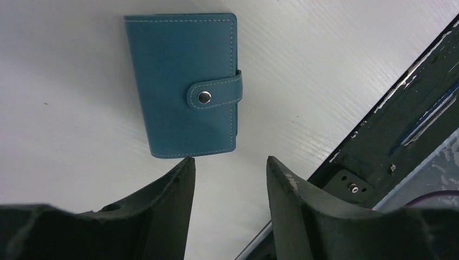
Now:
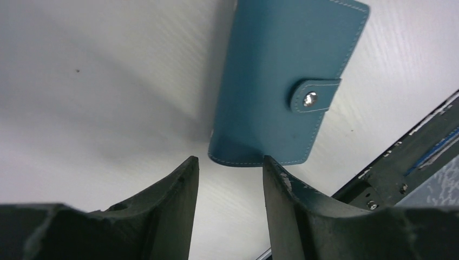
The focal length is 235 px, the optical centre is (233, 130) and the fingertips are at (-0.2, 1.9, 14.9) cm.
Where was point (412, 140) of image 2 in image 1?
[381, 117]
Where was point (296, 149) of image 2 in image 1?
[221, 139]
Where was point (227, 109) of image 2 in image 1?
[150, 114]
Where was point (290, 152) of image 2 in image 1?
[217, 140]
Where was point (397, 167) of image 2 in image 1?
[374, 147]
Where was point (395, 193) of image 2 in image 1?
[383, 174]
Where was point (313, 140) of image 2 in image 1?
[233, 129]
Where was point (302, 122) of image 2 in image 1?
[214, 116]
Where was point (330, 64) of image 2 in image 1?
[218, 66]
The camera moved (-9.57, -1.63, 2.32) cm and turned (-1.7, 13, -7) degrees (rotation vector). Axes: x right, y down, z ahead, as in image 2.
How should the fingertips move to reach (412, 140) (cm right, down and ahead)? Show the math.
In image 1: (381, 117)
Lens distortion: small
Without the rotation = (381, 117) rotated by (1.7, -13, 7) degrees = (316, 125)
Parallax in x = 316 - 412 = -96 px
Pixels from centre = 316 - 233 = 83 px
Depth = (focal length · move right - pixels from centre · move ahead) / parallax = (235 · (-9.57) - 83 · 2.32) / (-96) = (-2248.95 - 192.56) / (-96) = -2441.51 / (-96) = 25.4 cm
Right of the camera ≈ 19.7 cm
Down from the camera ≈ 1.0 cm
From the fingertips = (right, down, depth) - fingertips = (19.7, 1.0, 25.4) - (-0.2, 1.9, 14.9) = (19.9, -0.9, 10.5) cm
Between the fingers? no
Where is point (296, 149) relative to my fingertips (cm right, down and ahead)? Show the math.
In image 1: (221, 139)
Lens distortion: small
Without the rotation = (221, 139) rotated by (1.7, -13, 7) degrees = (165, 127)
Parallax in x = 165 - 296 = -131 px
Pixels from centre = 165 - 233 = -68 px
Depth = (focal length · move right - pixels from centre · move ahead) / parallax = (235 · (-9.57) - (-68) · 2.32) / (-131) = (-2248.95 - (-157.76)) / (-131) = -2091.19 / (-131) = 16.0 cm
Right of the camera = (x - centre x) · depth / focal length = (296 - 233) · 16.0 / 235 = 4.3 cm
Down from the camera = (y - centre y) · depth / focal length = (149 - 130) · 16.0 / 235 = 1.3 cm
From the fingertips = (right, down, depth) - fingertips = (4.3, 1.3, 16.0) - (-0.2, 1.9, 14.9) = (4.5, -0.6, 1.1) cm
Between the fingers? maybe
